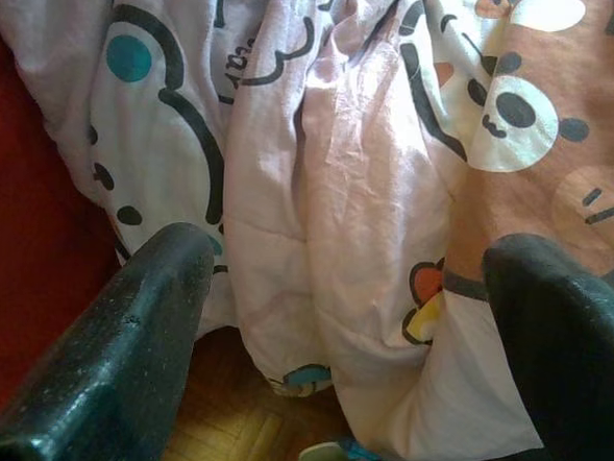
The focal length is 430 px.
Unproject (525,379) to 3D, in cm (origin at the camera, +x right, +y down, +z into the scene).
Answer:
(4.4, 3.0, 8.3)

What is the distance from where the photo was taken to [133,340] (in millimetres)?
63

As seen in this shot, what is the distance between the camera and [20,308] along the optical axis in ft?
1.12

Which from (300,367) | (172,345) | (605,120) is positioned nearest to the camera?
(172,345)

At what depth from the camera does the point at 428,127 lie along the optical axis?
243 mm

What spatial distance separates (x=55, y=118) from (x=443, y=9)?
27.4 centimetres

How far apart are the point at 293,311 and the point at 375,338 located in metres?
0.07

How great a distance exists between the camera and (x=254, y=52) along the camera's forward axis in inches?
9.71

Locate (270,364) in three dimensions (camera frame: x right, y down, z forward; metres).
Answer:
(-0.031, 0.112, 0.352)

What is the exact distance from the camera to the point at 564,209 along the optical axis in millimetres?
203

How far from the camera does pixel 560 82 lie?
21.9 centimetres

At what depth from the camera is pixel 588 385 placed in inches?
2.56

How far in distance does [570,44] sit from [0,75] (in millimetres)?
337

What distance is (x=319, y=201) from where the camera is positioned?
0.24 m

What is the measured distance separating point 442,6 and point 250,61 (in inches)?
5.59

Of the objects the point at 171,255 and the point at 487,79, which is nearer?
the point at 171,255

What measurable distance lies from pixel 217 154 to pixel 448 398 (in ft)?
0.67

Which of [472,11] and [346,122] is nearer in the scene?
[346,122]

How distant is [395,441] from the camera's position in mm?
284

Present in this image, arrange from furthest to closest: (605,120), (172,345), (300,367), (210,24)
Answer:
(300,367) > (210,24) > (605,120) > (172,345)

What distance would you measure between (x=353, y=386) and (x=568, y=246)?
0.599 ft

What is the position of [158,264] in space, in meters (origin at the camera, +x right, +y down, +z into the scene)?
(-0.027, 0.006, 0.078)

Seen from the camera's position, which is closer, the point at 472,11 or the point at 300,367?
the point at 472,11
